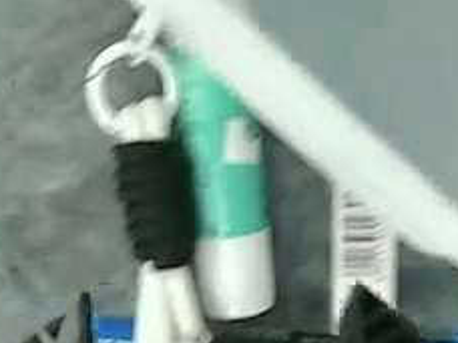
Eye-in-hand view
The real width of the green glue stick is roughly 2 cm.
Measured from the camera, the green glue stick is 23 cm away.
From the lens, the white strap is about 22 cm away.
Judging from the image, the green glue stick is about 6 cm long.
